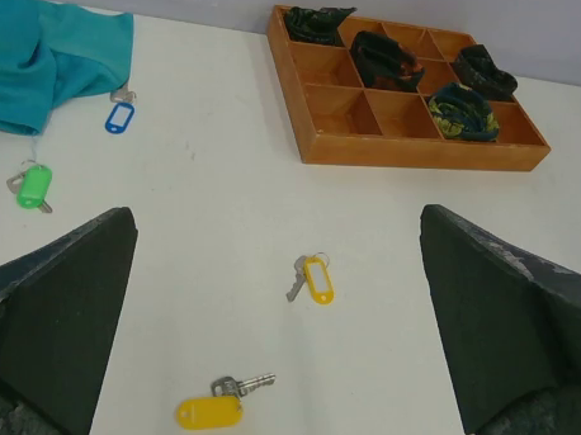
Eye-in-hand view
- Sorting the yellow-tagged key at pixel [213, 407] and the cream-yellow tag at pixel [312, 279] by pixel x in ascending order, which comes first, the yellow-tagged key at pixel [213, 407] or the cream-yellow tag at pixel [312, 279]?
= the yellow-tagged key
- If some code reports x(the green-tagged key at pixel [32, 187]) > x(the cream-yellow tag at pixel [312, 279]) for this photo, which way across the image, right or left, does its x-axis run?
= left
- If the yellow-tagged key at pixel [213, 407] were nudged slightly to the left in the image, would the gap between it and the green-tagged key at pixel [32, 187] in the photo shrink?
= yes
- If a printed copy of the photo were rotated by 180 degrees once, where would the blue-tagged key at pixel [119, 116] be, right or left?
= right
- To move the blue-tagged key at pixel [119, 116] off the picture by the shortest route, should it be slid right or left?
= left
